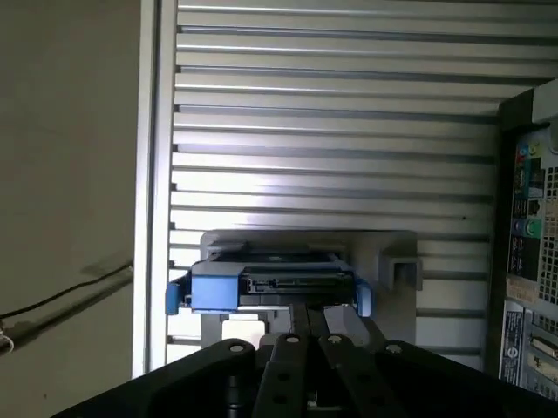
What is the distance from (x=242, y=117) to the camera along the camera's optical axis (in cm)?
34.7

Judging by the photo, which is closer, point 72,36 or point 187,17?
point 187,17

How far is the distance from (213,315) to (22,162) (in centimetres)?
122.4

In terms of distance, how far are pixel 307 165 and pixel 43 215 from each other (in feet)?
3.936

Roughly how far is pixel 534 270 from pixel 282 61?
30.0 cm

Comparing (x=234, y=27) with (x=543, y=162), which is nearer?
(x=543, y=162)

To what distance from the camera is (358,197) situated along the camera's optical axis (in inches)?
13.63

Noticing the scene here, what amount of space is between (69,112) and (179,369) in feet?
4.438

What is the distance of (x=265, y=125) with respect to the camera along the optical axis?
347 mm

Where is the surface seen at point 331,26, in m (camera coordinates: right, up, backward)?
(0.053, 0.187, -0.342)

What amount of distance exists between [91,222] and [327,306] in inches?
47.24

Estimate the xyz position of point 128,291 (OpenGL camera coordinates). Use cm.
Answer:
(-52.0, -26.9, -119.4)

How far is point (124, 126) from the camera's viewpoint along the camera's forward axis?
1.174m

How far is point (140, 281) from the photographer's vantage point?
356mm

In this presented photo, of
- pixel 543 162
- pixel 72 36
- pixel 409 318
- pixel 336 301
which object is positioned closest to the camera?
pixel 336 301

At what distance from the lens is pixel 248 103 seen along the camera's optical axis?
1.137 feet

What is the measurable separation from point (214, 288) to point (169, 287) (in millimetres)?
25

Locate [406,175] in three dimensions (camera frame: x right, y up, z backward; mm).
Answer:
(128, 38, -344)

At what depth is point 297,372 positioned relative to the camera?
0.087 meters

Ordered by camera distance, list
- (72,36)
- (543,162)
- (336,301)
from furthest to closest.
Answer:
(72,36)
(543,162)
(336,301)

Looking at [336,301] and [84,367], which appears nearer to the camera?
[336,301]

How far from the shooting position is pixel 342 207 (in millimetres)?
347

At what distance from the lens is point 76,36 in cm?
117.1
